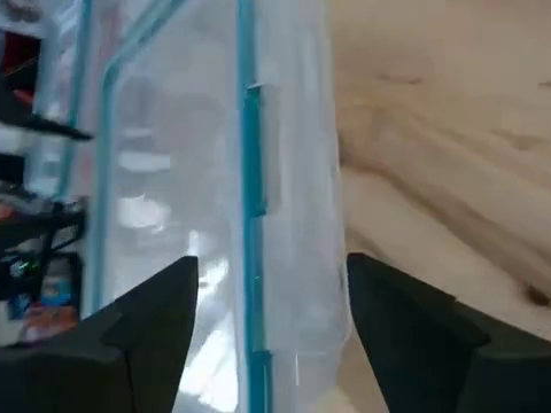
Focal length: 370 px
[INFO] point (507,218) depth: 14cm
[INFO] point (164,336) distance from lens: 7cm
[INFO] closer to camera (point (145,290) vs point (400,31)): point (145,290)
